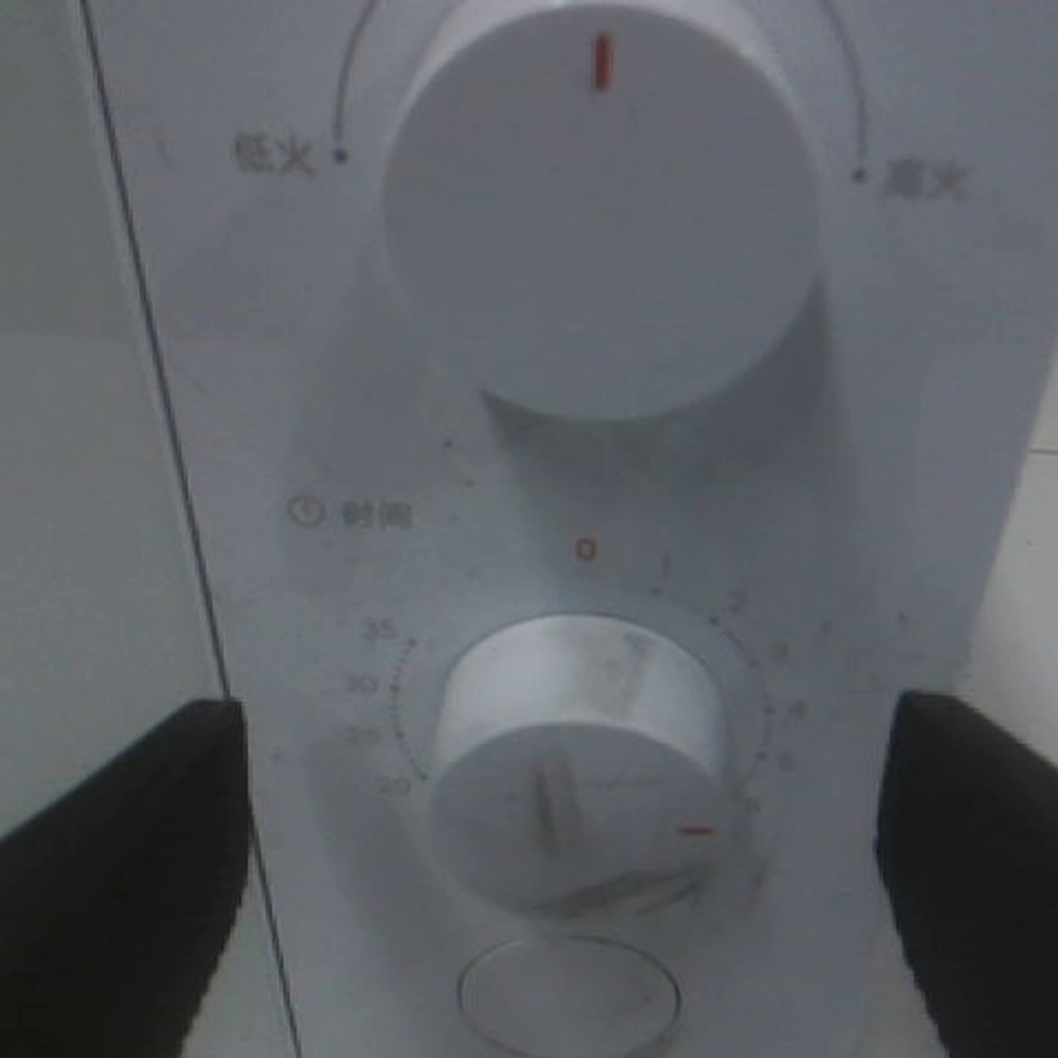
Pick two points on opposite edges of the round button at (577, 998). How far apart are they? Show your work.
Physical size ~ 3.5 cm
Opposite edges: (461, 998), (678, 998)
Size in the image = 678 - 461 = 217 px
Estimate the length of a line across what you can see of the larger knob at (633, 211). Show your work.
Physical size ~ 3.5 cm
Opposite edges: (384, 211), (817, 211)
Size in the image = 817 - 384 = 433 px
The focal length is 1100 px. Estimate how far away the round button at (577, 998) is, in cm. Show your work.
Distance from the camera = focal length * physical size / size in the image = 1100 * 3.5 / 217 = 17.7 cm
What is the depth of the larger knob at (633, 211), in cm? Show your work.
Distance from the camera = focal length * physical size / size in the image = 1100 * 3.5 / 433 = 8.9 cm
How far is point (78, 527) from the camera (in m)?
0.132
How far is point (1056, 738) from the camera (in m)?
0.297
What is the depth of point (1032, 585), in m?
0.353
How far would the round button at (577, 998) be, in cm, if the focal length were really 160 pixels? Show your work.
Distance from the camera = focal length * physical size / size in the image = 160 * 3.5 / 217 = 2.6 cm
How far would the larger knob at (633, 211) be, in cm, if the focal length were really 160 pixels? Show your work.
Distance from the camera = focal length * physical size / size in the image = 160 * 3.5 / 433 = 1.3 cm
